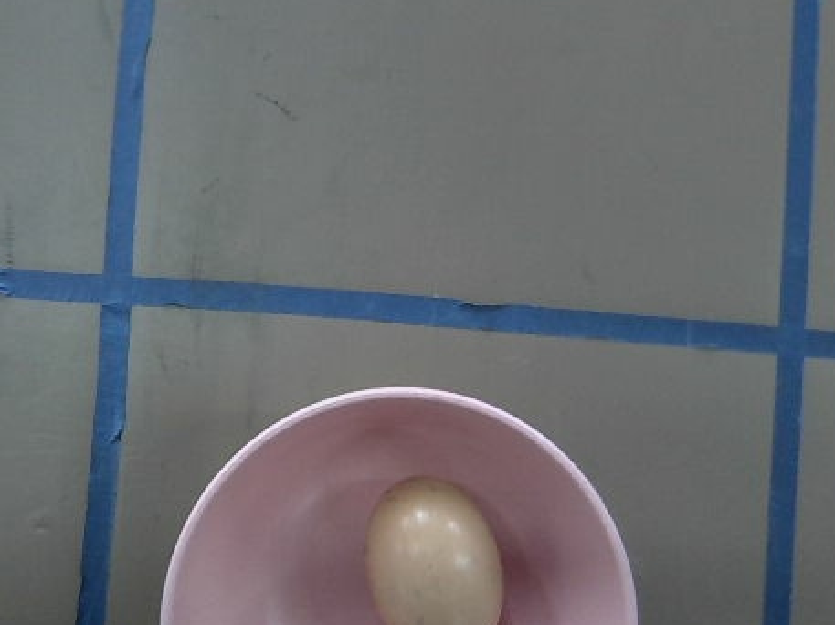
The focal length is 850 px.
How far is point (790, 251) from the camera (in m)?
0.30
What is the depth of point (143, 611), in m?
0.29
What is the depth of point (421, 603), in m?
0.26
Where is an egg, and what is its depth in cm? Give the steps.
Position in the image: (430, 552)
Opposite edges: (368, 571), (501, 571)
Size in pixels = 501 - 368 = 133 px
True size: about 4.2 cm
Depth = focal length * true size / size in pixels = 850 * 4.2 / 133 = 26.8 cm
